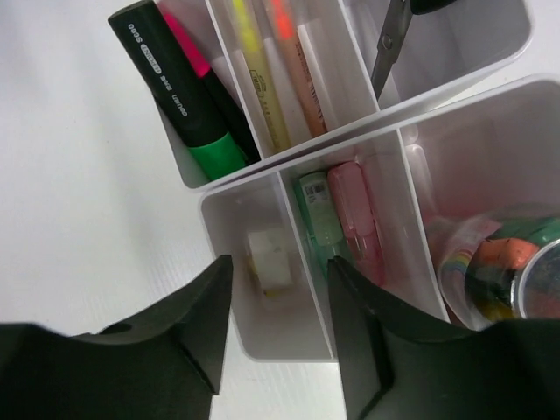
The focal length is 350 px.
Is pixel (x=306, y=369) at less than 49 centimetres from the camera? yep
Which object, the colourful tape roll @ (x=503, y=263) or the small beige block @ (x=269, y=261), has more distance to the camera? the small beige block
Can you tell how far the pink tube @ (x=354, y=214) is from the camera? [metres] approximately 0.225 metres
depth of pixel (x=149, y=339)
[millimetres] approximately 63 millimetres
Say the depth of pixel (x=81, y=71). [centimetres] approximately 25.3 centimetres
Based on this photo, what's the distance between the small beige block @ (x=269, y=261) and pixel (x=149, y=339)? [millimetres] approximately 187 millimetres
